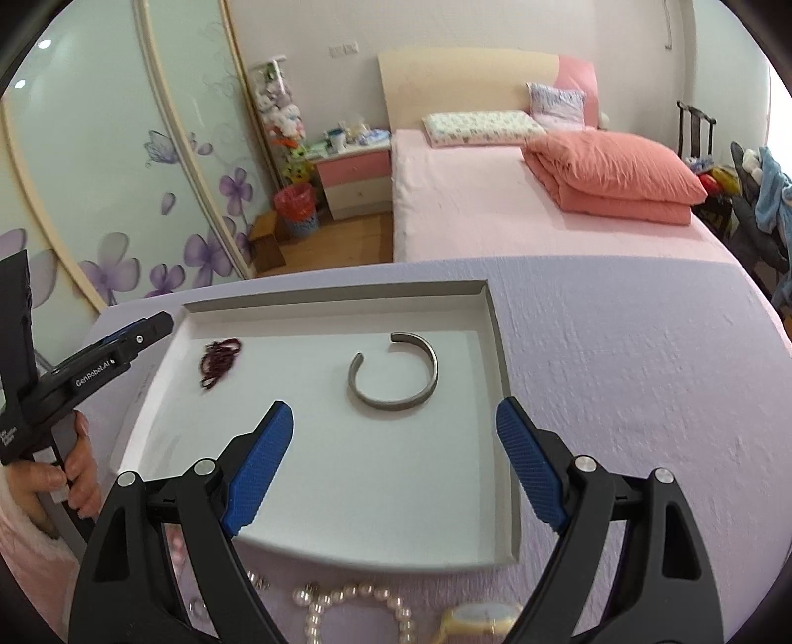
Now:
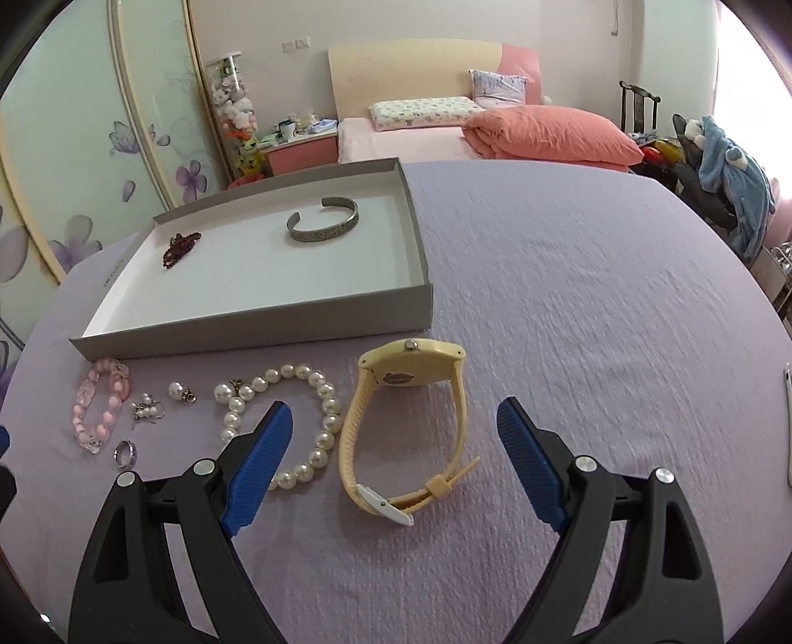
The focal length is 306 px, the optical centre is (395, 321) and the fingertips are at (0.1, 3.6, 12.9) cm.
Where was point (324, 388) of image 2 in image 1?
[402, 613]
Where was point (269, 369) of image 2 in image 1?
[347, 584]
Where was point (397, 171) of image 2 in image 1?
[484, 297]
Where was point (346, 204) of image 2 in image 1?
[421, 346]
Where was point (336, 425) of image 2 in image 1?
[411, 643]
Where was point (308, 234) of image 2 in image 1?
[377, 398]
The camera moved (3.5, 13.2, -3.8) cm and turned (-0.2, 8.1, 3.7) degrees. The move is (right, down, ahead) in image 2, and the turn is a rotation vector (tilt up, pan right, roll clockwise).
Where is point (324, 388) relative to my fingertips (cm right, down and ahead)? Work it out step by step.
Same point in image 1: (402, 613)
Lens distortion: too large to triangulate
Depth ≈ 15.1 cm
Right of the camera = (x - centre x) × depth / focal length = (324 - 395) × 15.1 / 306 = -3.5 cm
Down from the camera = (y - centre y) × depth / focal length = (388 - 321) × 15.1 / 306 = 3.3 cm
From the fingertips = (right, down, depth) - fingertips = (-3.5, 3.3, 15.1) - (0.1, 3.6, 12.9) = (-3.6, -0.3, 2.2) cm
Is that point where the fingertips would close? no
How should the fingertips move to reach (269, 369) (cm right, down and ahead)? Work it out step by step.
Same point in image 1: (347, 584)
Lens distortion: too large to triangulate
Depth ≈ 16.0 cm
Right of the camera ≈ -7.1 cm
Down from the camera ≈ 2.7 cm
From the fingertips = (right, down, depth) - fingertips = (-7.1, 2.7, 16.0) - (0.1, 3.6, 12.9) = (-7.2, -0.9, 3.1) cm
Is that point where the fingertips would close? no
